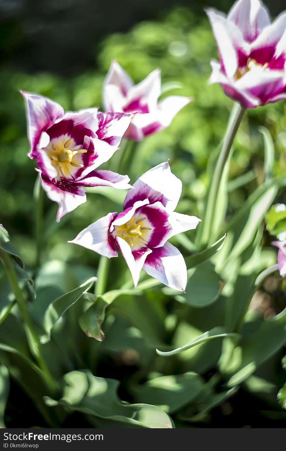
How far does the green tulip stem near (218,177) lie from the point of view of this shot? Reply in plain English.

The estimated depth of the green tulip stem near (218,177) from the camera is 506 millimetres.

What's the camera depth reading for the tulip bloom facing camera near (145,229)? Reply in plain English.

The picture puts the tulip bloom facing camera near (145,229) at a depth of 464 millimetres.

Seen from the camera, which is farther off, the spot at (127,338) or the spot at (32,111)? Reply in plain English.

Of the spot at (127,338) and the spot at (32,111), the one sitting further away is the spot at (127,338).

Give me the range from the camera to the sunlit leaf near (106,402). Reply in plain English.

The distance between the lens and the sunlit leaf near (106,402) is 490 millimetres.

